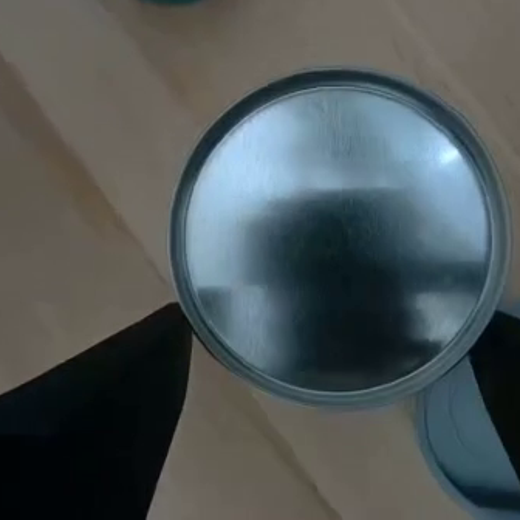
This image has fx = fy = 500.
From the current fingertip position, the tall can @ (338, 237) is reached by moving 0.1 inches left, 1.0 inches up and 0.3 inches back.
